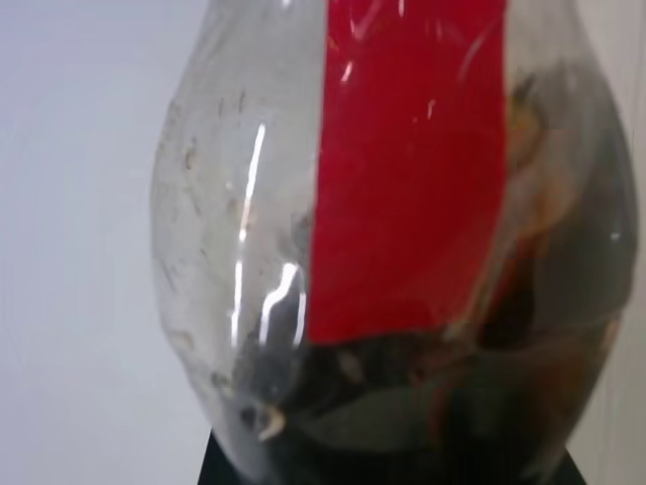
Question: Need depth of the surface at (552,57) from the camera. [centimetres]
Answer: 17.9 cm

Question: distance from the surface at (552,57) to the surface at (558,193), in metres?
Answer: 0.063 m

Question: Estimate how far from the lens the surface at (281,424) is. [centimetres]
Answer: 6.6 cm

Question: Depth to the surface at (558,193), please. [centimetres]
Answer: 17.3 cm

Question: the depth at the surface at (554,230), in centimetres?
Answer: 16.9 cm

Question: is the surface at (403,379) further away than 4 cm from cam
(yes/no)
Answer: yes

